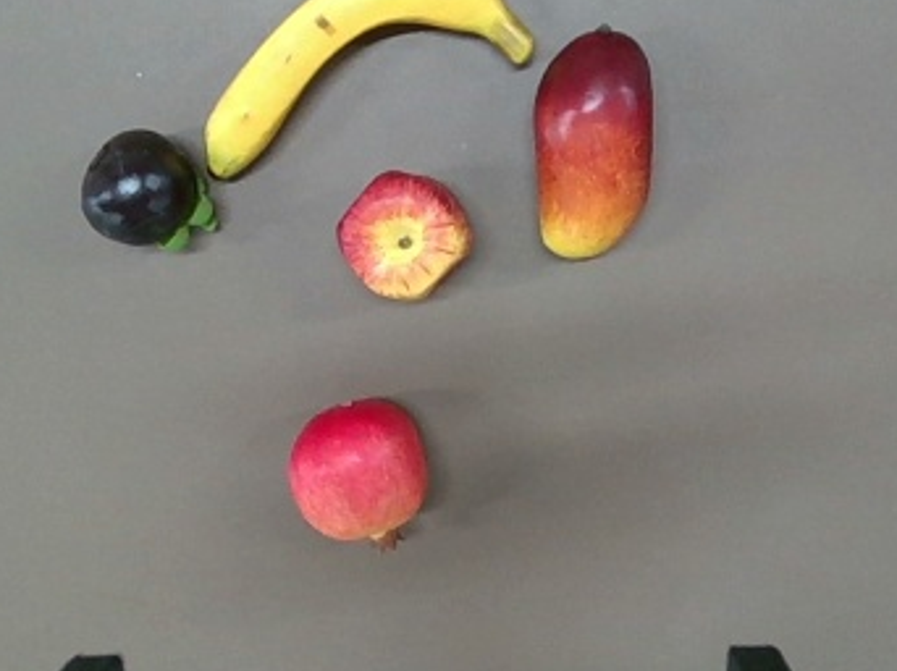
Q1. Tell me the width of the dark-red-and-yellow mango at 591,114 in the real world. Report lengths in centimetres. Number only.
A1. 6.0

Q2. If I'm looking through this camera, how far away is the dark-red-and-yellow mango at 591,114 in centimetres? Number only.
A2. 51.9

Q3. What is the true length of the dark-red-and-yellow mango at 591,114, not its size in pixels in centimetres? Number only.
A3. 11.7

